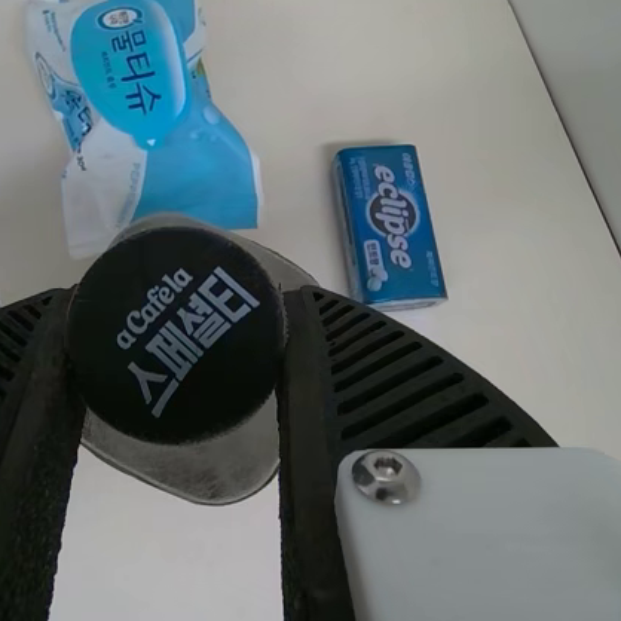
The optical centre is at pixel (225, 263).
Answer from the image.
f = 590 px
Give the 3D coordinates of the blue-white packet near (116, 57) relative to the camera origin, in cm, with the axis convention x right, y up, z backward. (-4.4, 8.3, -23.3)
